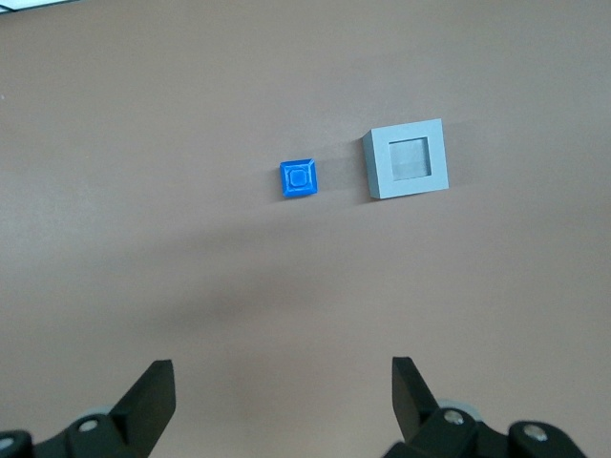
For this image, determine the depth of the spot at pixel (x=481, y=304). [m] 0.567 meters from the camera.
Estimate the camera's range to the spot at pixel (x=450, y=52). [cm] That's 53.4 centimeters.
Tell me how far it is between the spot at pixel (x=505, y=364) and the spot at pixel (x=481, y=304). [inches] Just about 4.1 inches.
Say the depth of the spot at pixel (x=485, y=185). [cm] Close to 55.2 centimeters.
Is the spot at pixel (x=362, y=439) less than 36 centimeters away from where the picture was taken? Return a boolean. false
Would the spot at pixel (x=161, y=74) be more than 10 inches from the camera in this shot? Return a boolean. true
